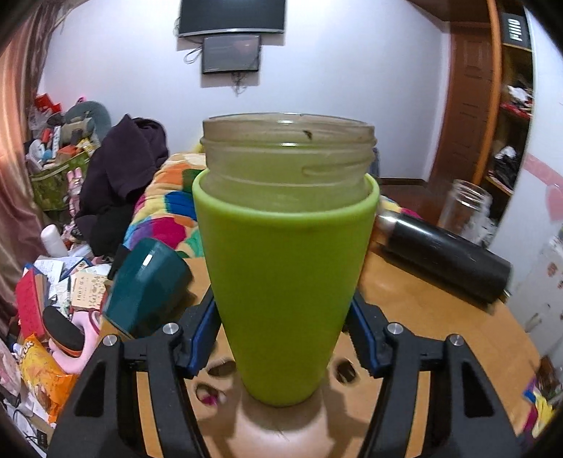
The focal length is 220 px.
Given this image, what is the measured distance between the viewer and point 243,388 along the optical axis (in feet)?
0.476

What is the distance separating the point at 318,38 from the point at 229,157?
186.2cm

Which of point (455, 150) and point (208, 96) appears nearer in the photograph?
point (208, 96)

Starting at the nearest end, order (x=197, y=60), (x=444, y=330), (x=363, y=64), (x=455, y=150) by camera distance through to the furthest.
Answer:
1. (x=444, y=330)
2. (x=197, y=60)
3. (x=363, y=64)
4. (x=455, y=150)

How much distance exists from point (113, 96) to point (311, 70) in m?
1.536

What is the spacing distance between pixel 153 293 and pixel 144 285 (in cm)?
1.1

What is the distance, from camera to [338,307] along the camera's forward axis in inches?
3.09

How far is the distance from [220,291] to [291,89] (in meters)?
1.742

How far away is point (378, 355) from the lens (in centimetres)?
6.2

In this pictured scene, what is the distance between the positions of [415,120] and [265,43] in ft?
5.263

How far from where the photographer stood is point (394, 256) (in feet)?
0.966

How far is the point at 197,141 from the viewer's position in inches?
60.19

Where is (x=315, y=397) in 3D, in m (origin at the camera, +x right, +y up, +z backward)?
(0.026, -0.134, -0.139)

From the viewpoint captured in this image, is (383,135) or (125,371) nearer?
(125,371)

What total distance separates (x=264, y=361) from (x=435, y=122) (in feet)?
8.949

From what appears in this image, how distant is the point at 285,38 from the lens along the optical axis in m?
1.186

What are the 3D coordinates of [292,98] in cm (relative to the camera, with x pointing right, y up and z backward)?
(8.4, 99.3, -149.2)

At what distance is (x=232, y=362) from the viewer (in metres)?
0.165

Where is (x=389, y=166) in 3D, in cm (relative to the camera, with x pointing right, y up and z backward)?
(110.5, 64.2, -203.5)

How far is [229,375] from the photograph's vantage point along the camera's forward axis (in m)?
0.155

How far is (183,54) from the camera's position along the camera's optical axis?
110.0cm

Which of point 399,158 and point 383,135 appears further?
point 399,158

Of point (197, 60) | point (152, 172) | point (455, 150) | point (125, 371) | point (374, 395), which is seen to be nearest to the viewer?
point (125, 371)
